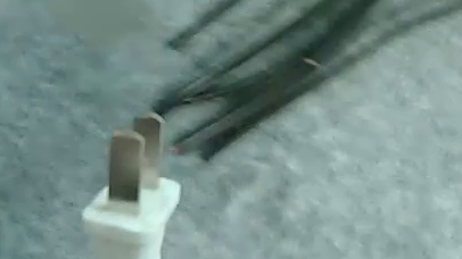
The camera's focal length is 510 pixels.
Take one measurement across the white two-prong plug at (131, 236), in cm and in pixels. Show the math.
Real span ≈ 1.5 cm
Edges: (85, 225), (161, 243)
Span in pixels = √((161 - 85)² + (243 - 225)²) = 78 px
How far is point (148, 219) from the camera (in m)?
0.089
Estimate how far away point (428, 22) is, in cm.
20.6
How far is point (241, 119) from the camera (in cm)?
18.7
